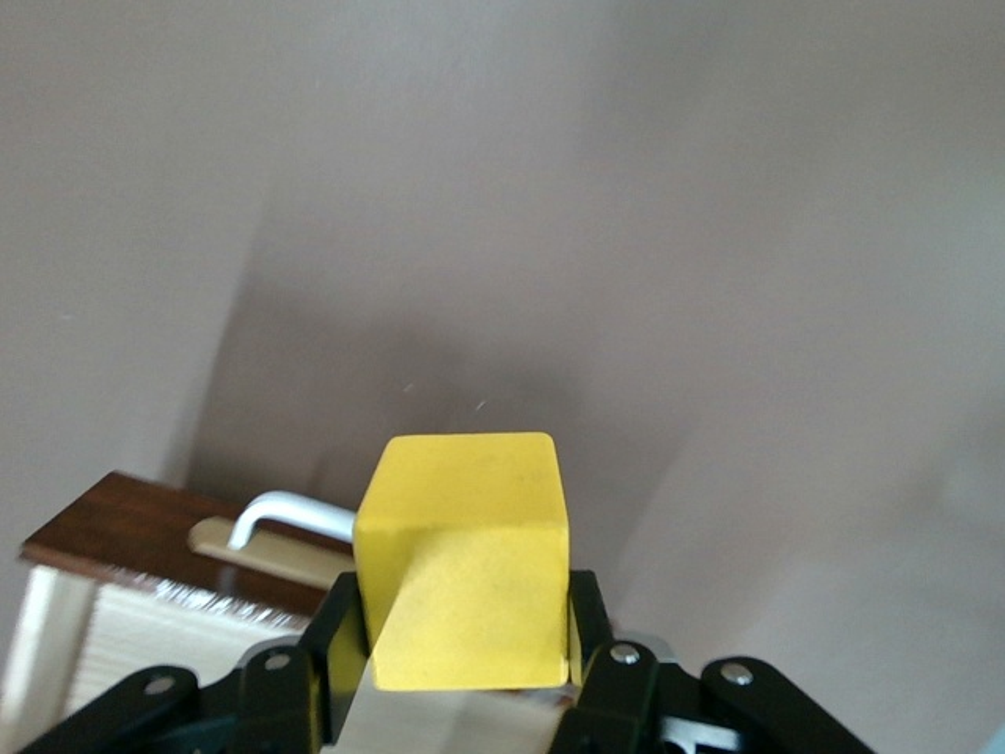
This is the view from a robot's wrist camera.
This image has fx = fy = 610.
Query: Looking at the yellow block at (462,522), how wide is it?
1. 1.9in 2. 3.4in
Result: 1. 1.9in
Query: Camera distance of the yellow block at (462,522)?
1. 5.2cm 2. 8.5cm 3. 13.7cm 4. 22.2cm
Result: 3. 13.7cm
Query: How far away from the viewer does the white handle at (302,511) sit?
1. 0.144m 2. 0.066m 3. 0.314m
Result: 3. 0.314m
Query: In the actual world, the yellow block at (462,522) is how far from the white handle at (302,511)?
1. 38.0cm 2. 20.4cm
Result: 2. 20.4cm
